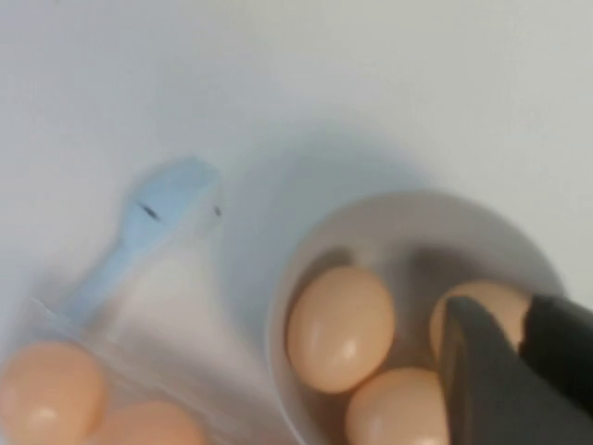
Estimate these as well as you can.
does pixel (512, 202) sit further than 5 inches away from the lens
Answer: yes
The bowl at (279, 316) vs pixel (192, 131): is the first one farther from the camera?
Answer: no
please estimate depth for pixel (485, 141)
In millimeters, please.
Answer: Approximately 290 millimeters.
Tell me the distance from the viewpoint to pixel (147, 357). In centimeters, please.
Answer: 27 centimeters or so.
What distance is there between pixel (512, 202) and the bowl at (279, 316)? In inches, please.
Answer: It's about 5 inches.
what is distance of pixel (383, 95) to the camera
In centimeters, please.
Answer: The camera is 30 centimeters from pixel (383, 95).
